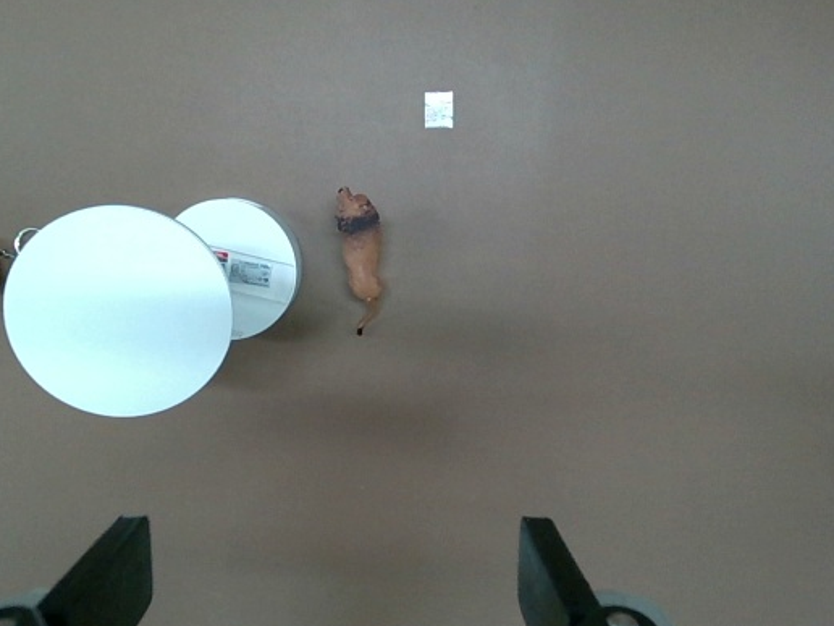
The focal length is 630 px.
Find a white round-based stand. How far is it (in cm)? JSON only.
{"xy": [118, 300], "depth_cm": 33.2}
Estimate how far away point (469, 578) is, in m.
0.601
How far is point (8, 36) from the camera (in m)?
0.521
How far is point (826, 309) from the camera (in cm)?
55.3
